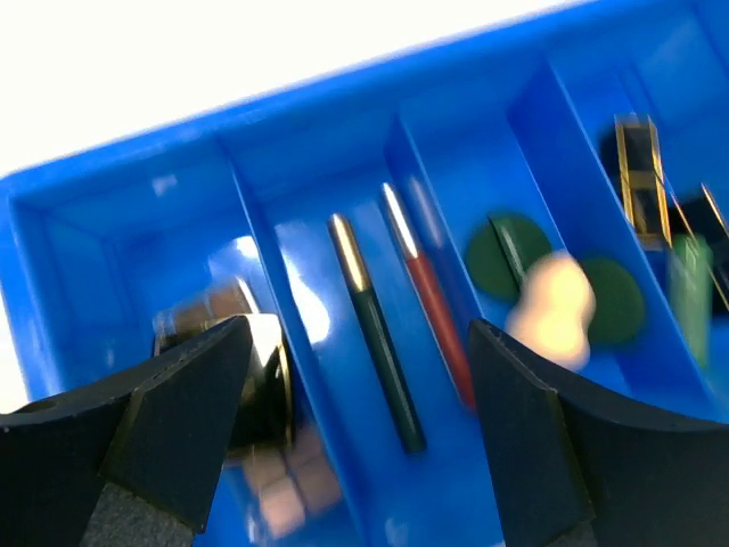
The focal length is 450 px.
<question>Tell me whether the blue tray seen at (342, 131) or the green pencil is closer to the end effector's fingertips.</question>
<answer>The green pencil</answer>
